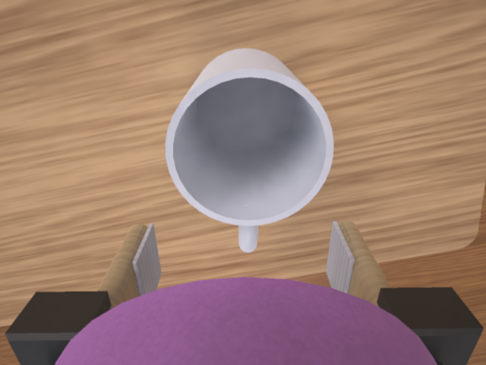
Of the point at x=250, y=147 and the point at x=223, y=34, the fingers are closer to the point at x=250, y=147.
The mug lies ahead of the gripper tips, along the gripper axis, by 11 centimetres.
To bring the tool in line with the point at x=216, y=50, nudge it left.
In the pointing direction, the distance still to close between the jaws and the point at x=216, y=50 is 11 centimetres.
